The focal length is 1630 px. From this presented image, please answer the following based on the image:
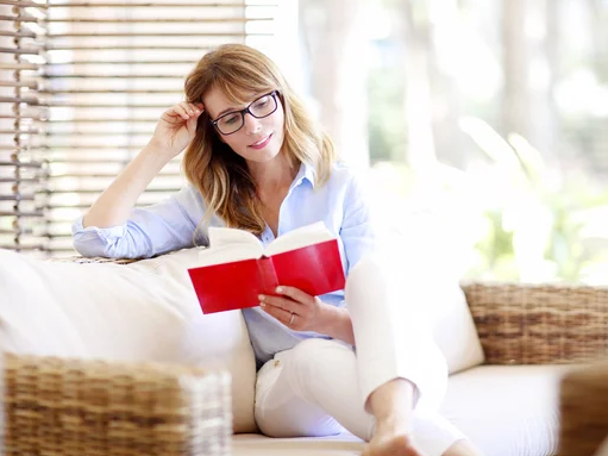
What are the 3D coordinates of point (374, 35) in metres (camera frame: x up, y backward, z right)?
(2.12, -17.93, 0.77)

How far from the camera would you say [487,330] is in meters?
5.07

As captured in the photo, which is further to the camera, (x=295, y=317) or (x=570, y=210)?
(x=570, y=210)

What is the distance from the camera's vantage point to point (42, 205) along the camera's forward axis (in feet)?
19.6

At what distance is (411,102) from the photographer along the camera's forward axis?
16121mm

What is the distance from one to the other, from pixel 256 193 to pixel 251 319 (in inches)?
18.7

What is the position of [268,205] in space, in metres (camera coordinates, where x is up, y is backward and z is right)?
(0.06, -4.46, -0.10)

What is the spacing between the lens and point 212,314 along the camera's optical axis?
3.93 m

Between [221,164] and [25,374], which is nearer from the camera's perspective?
[25,374]

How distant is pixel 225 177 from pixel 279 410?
2.87ft

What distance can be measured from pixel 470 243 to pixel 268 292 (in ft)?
16.5

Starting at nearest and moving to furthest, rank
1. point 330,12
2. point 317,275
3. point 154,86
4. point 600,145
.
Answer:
point 317,275 < point 154,86 < point 330,12 < point 600,145

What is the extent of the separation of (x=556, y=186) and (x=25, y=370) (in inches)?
262

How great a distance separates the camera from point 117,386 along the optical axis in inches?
102

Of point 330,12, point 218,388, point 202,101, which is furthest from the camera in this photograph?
point 330,12

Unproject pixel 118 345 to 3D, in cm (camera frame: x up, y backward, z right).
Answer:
(-26, -356, -40)

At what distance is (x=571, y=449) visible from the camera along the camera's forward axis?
255 centimetres

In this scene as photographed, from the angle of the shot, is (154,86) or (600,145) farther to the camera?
(600,145)

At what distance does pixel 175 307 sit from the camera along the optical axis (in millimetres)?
3823

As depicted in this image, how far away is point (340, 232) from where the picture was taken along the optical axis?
14.4 feet

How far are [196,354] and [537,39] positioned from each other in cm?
1244

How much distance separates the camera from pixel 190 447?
2533mm

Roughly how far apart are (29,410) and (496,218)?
610cm
